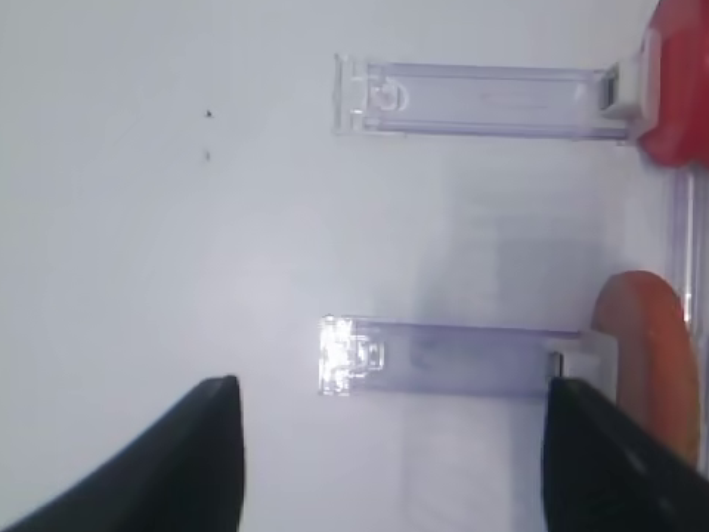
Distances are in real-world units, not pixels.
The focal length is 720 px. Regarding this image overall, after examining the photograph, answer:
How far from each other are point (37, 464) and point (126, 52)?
0.676ft

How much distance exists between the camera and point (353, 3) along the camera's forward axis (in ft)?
1.17

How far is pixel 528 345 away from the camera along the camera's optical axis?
0.35 meters

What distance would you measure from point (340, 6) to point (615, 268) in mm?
187

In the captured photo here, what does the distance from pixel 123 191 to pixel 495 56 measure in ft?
0.64

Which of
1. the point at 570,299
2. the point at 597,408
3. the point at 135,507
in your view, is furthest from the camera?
the point at 570,299

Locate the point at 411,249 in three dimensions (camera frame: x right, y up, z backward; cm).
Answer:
(2.8, 0.8, -35.5)

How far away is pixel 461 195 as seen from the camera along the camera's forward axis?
1.161 ft

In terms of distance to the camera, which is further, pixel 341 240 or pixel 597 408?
pixel 341 240

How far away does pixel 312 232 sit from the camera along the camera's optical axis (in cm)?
35.8

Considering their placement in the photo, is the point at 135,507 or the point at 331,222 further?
the point at 331,222

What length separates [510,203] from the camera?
353mm

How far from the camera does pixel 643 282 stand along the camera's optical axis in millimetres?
279

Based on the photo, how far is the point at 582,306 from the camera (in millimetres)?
351

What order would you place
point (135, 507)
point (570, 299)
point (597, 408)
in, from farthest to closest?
point (570, 299), point (597, 408), point (135, 507)

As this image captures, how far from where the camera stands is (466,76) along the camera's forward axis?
0.35 m

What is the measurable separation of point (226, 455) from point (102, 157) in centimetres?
28.8

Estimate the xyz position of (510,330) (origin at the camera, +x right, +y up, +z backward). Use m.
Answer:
(0.076, -0.031, -0.352)

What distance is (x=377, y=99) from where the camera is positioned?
1.168 feet

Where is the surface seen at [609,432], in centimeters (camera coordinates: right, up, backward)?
(3.4, -2.2, -9.5)

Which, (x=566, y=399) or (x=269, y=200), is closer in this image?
(x=566, y=399)

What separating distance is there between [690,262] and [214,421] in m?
0.31
